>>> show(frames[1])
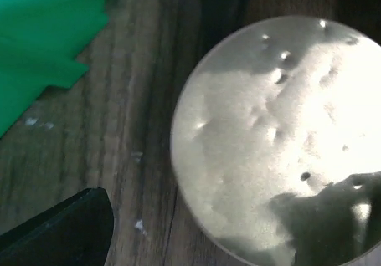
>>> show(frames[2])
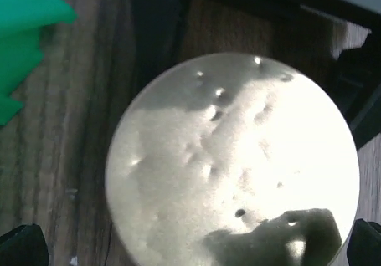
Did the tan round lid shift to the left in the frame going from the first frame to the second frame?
yes

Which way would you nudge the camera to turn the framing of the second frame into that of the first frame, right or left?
left

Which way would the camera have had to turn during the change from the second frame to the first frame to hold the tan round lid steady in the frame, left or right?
right

